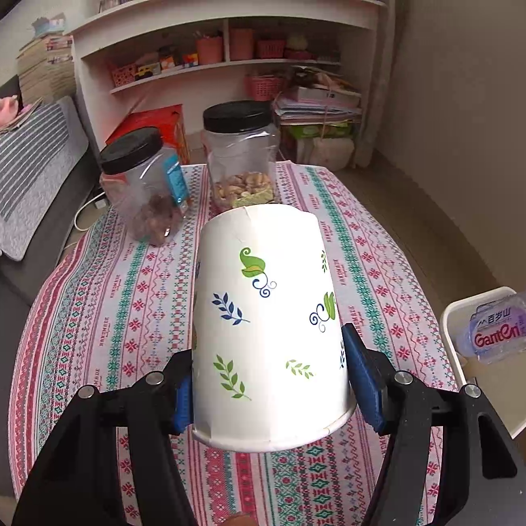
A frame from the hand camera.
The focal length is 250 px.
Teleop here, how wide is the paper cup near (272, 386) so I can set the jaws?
roughly 5.7cm
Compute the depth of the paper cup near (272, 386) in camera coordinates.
roughly 7.3cm
